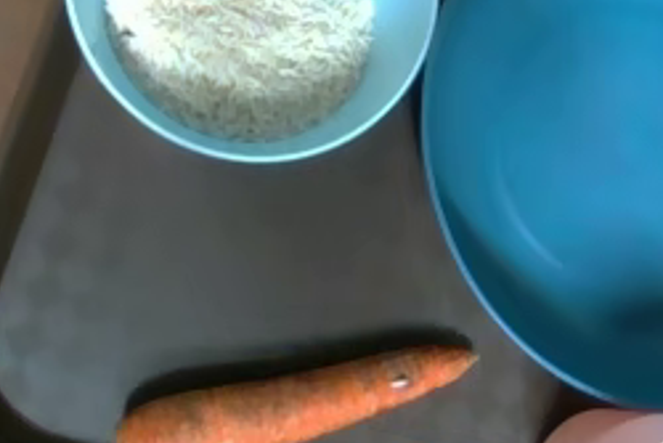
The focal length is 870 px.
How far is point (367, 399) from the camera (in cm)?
30.3
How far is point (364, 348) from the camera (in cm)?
32.4
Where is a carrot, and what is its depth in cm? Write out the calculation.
Position in the image: (210, 428)
Endpoints: (288, 375), (305, 442)
Size in the image = sqrt((305 - 288)^2 + (442 - 375)^2) = 69 px
Physical size: about 2.3 cm
Depth = focal length * physical size / size in the image = 870 * 2.3 / 69 = 29.0 cm
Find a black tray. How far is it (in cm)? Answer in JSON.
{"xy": [165, 263], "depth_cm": 31.0}
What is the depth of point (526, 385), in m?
0.337
